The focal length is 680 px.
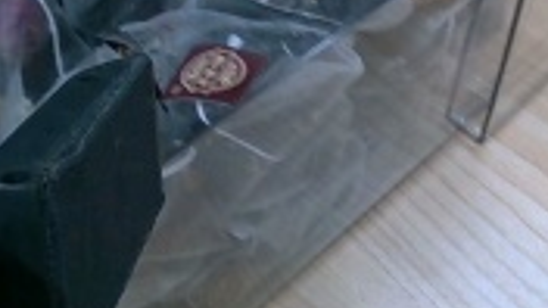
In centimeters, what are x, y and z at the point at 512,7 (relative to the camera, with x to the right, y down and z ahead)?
(7.2, -4.4, 19.6)

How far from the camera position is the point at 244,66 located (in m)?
0.16

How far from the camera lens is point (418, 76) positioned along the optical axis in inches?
7.43

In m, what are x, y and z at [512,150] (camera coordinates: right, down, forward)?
(0.086, -0.001, 0.238)

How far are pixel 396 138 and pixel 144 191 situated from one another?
0.404ft

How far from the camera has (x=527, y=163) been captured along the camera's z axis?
235mm

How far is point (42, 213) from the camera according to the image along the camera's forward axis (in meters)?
0.07

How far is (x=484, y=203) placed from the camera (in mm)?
228

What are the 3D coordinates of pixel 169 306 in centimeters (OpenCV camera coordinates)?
(-2.5, 3.7, 17.4)

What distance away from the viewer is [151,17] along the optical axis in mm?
174

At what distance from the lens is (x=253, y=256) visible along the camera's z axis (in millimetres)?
187

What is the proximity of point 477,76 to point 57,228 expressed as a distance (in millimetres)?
172

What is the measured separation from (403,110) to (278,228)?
0.164ft

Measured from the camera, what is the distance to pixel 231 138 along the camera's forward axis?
0.15 m

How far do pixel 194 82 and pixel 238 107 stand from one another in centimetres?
1.6

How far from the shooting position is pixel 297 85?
5.88 inches
